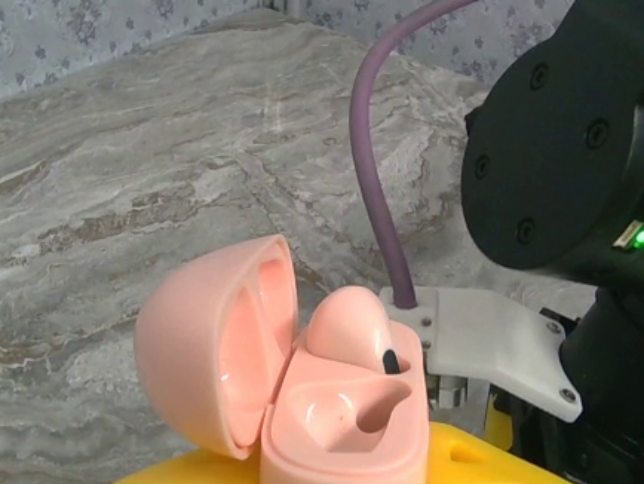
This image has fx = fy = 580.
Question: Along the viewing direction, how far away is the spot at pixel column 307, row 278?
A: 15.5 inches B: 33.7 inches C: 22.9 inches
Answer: A

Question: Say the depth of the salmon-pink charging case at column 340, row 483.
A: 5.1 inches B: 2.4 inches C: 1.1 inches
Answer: B

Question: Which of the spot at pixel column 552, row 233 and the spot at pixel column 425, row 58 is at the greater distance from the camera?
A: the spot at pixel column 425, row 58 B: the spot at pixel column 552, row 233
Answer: A

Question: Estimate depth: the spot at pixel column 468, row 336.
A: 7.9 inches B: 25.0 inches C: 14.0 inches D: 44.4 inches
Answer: A

